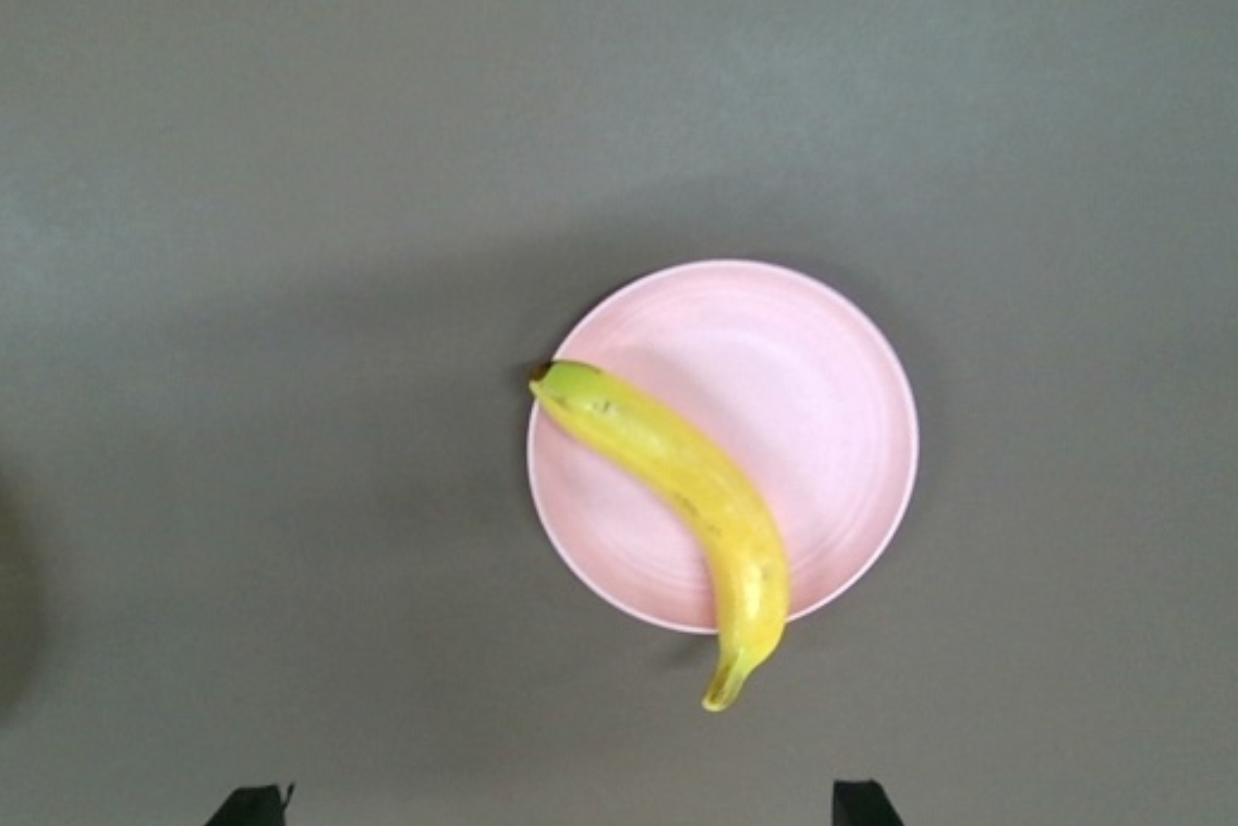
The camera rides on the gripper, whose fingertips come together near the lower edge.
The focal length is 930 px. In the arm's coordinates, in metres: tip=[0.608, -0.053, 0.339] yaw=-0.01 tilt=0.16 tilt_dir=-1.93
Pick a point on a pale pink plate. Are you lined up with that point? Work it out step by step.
Pale pink plate: at (745, 345)
Where the gripper would land: (626, 425)
Offset right in the image ≈ 0.060 m
Offset up in the image ≈ 0.032 m
Image right, in the arm's axes = (cos(yaw), sin(yaw)) = (cos(-0.01), sin(-0.01)) = (1.000, -0.010)
Image up, in the arm's axes = (-sin(yaw), cos(yaw)) = (0.010, 1.000)
Move = offset right × image right + offset up × image up = 0.060 × (1.000, -0.010) + 0.032 × (0.010, 1.000) = (0.060, 0.031) m
Target = tip + move = (0.608, -0.053) + (0.060, 0.031) = (0.668, -0.022) m
Length of the move = √(0.060² + 0.031²) = 0.068 m
Lined up (within 0.02 m)? 0.068 ≥ 0.02, so no
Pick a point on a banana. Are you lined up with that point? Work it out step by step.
Banana: at (611, 417)
Where the gripper would land: (626, 425)
Offset right in the image ≈ -0.007 m
Offset up in the image ≈ 0.004 m
Image right, in the arm's axes = (cos(yaw), sin(yaw)) = (cos(-0.01), sin(-0.01)) = (1.000, -0.010)
Image up, in the arm's axes = (-sin(yaw), cos(yaw)) = (0.010, 1.000)
Move = offset right × image right + offset up × image up = -0.007 × (1.000, -0.010) + 0.004 × (0.010, 1.000) = (-0.007, 0.004) m
Target = tip + move = (0.608, -0.053) + (-0.007, 0.004) = (0.601, -0.049) m
Length of the move = √((-0.007)² + 0.004²) = 0.008 m
Lined up (within 0.02 m)? 0.008 < 0.02, so yes
